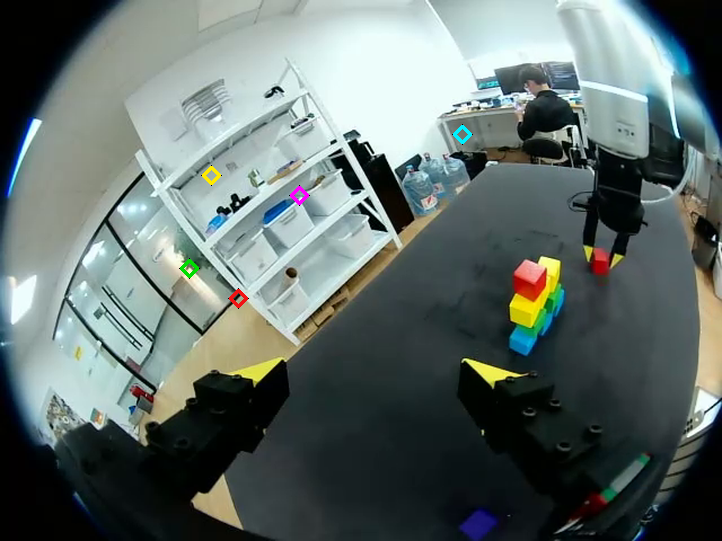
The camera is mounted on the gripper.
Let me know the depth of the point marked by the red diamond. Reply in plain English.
Close to 2.82 m.
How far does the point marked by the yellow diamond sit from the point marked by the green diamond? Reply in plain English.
Roughly 1.62 m.
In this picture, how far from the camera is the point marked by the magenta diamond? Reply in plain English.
It's 1.55 m away.
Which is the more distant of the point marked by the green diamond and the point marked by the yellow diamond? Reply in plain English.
The point marked by the green diamond is the farther one.
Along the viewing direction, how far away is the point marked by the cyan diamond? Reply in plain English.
2.50 m, roughly.
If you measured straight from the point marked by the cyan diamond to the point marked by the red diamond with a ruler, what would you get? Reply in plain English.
Looks like 3.63 m.
